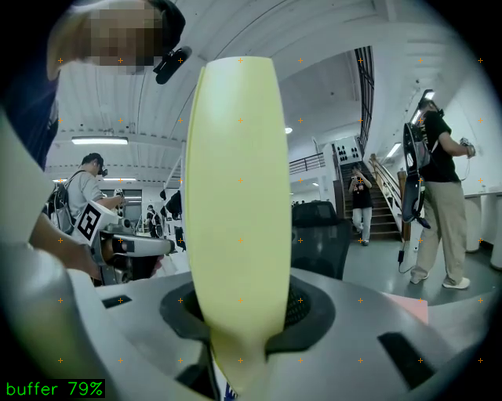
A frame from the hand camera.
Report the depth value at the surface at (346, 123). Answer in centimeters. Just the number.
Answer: 418.4
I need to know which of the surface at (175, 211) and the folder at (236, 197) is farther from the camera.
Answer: surface at (175, 211)
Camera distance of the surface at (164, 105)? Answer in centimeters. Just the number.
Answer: 129.2
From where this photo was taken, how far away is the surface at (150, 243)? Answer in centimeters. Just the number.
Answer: 14.9
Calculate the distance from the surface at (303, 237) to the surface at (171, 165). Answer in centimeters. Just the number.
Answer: 439.3
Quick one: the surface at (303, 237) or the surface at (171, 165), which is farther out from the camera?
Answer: surface at (171, 165)
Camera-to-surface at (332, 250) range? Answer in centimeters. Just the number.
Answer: 64.5
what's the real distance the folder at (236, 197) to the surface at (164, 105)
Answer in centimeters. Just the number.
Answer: 238.0
